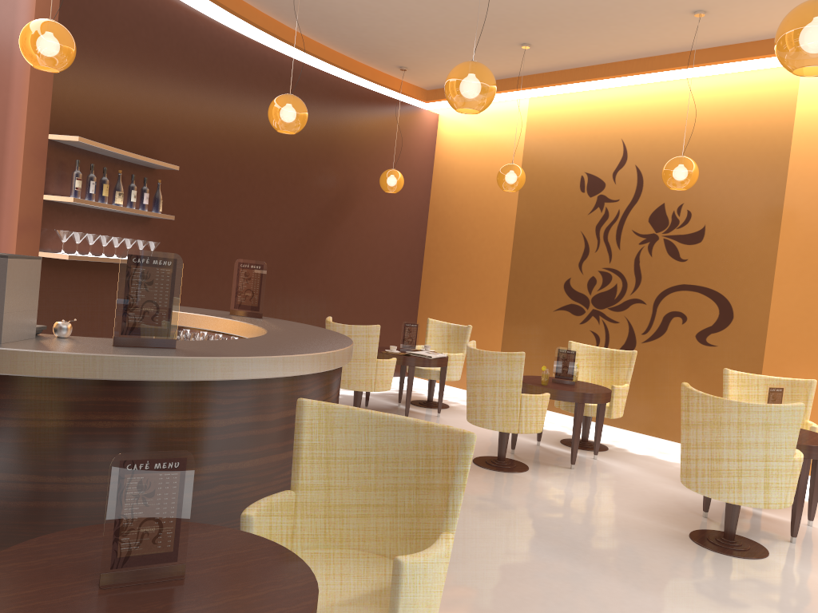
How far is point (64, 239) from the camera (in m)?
5.24
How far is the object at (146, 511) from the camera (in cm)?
180.5
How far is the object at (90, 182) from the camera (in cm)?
551.9
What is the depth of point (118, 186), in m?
5.81
